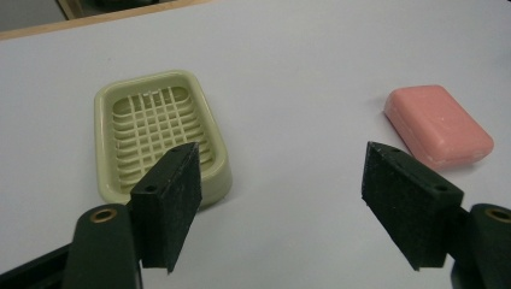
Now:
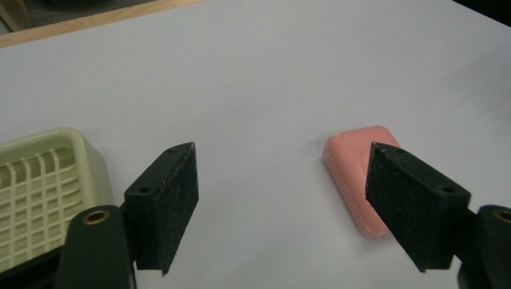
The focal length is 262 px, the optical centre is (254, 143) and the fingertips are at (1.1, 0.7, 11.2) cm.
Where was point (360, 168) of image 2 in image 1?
[422, 114]
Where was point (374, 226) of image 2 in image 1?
[436, 155]
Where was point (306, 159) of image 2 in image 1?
[368, 113]
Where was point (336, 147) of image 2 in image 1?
[399, 98]
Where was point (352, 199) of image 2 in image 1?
[415, 137]
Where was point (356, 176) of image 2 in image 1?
[419, 120]
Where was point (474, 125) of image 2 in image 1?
out of view
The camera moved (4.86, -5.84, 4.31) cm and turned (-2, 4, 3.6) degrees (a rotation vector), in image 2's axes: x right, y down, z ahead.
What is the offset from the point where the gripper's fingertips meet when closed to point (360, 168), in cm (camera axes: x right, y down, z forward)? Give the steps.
In image 1: (422, 114)
Lens distortion: small
Without the rotation = (422, 114) rotated by (2, -4, -3.6) degrees = (396, 96)
Disparity in y = 96 - 168 = -72 px
Pixels from centre = 96 - 143 = -47 px
Depth = (focal length * move down - pixels from centre * move ahead) / disparity = (262 * (-5.84) - (-47) * 4.31) / (-72) = (-1530.08 - (-202.57)) / (-72) = -1327.51 / (-72) = 18.4 cm
Right of the camera = (x - centre x) * depth / focal length = (360 - 254) * 18.4 / 262 = 7.4 cm
Down from the camera = (y - centre y) * depth / focal length = (168 - 143) * 18.4 / 262 = 1.8 cm
From the fingertips = (right, down, depth) - fingertips = (7.4, 1.8, 18.4) - (1.1, 0.7, 11.2) = (6.3, 1.1, 7.2) cm
Between the fingers? no
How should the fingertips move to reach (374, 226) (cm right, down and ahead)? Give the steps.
In image 1: (436, 155)
Lens distortion: small
Without the rotation = (436, 155) rotated by (2, -4, -3.6) degrees = (410, 135)
Disparity in y = 135 - 226 = -91 px
Pixels from centre = 135 - 143 = -8 px
Depth = (focal length * move down - pixels from centre * move ahead) / disparity = (262 * (-5.84) - (-8) * 4.31) / (-91) = (-1530.08 - (-34.48)) / (-91) = -1495.6 / (-91) = 16.4 cm
Right of the camera = (x - centre x) * depth / focal length = (374 - 254) * 16.4 / 262 = 7.5 cm
Down from the camera = (y - centre y) * depth / focal length = (226 - 143) * 16.4 / 262 = 5.2 cm
From the fingertips = (right, down, depth) - fingertips = (7.5, 5.2, 16.4) - (1.1, 0.7, 11.2) = (6.4, 4.5, 5.2) cm
Between the fingers? no
